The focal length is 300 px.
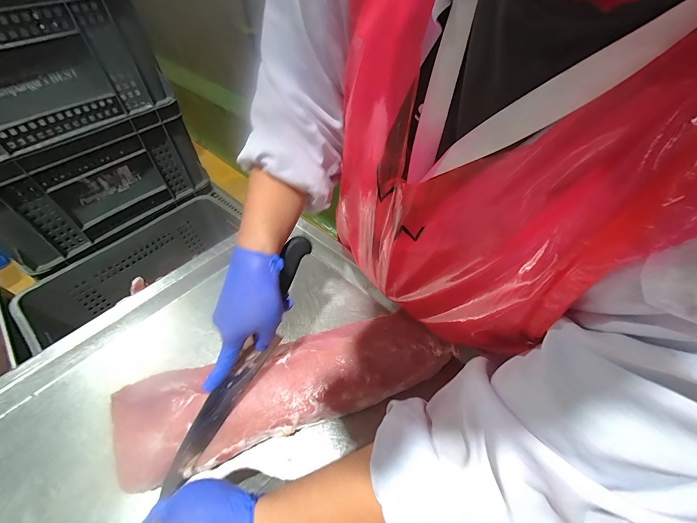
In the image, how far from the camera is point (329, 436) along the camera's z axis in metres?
0.414

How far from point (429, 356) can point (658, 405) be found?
285 millimetres

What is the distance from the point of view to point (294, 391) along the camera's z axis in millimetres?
394

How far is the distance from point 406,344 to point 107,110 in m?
0.829

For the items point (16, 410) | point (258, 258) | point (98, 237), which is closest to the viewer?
point (258, 258)

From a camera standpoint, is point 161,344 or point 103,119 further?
point 103,119

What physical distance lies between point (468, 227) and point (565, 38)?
127 millimetres

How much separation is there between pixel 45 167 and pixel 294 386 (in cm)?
70.9

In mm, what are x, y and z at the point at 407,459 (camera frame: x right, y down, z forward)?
(49, 165, 247)

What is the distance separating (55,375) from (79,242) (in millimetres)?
431

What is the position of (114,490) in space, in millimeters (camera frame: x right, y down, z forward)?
(-291, 285, 370)

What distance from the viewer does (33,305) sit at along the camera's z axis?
2.244 feet

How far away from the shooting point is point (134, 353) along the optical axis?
48.1 cm

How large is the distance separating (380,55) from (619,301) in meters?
0.222

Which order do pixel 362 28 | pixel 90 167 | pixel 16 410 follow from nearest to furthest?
1. pixel 362 28
2. pixel 16 410
3. pixel 90 167

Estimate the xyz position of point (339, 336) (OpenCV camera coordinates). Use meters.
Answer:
(-0.013, 0.113, 0.448)

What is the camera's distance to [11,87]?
547 millimetres

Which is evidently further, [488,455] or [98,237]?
[98,237]

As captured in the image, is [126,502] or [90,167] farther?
[90,167]

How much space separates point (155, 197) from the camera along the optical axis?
849 millimetres

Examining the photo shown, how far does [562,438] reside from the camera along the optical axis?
0.598 ft

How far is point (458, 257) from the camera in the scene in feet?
0.854

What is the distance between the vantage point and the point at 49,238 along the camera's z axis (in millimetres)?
693
